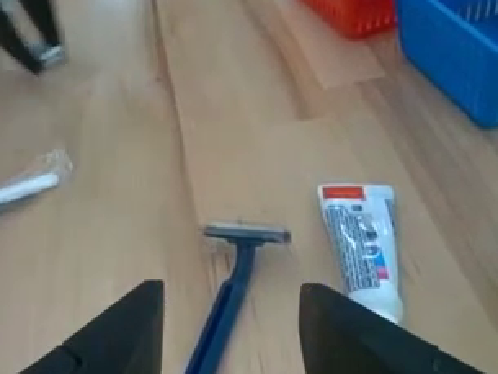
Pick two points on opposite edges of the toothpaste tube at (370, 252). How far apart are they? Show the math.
Real size ≈ 2.6 cm
Endpoints: (335, 255), (396, 250)
Size in the image = √((396 − 335)² + (255 − 250)²) = 61 px
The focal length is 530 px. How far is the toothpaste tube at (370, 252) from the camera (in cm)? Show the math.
Distance = focal length × real size / size in the image = 530 × 2.6 / 61 = 22.6 cm
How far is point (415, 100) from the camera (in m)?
0.32
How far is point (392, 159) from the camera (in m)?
0.29
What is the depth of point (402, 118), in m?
0.31
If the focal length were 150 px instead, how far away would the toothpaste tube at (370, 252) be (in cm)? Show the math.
Distance = focal length × real size / size in the image = 150 × 2.6 / 61 = 6.4 cm
